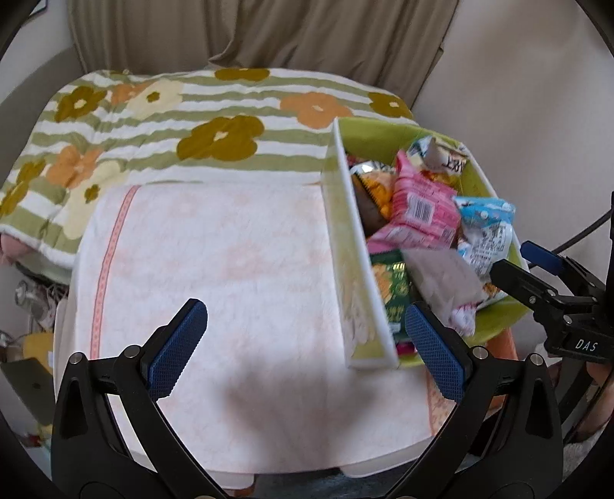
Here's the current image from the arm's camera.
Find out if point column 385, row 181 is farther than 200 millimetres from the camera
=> Yes.
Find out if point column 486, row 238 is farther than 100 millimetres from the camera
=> Yes.
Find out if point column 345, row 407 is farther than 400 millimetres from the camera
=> No.
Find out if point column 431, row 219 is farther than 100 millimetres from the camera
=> Yes.
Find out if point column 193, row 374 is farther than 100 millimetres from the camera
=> Yes.
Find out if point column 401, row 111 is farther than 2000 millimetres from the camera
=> No.
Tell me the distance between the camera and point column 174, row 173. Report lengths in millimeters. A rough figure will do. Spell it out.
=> Five hundred seventy-two millimetres.
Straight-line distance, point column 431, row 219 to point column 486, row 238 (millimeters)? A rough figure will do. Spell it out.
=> Ninety-two millimetres.
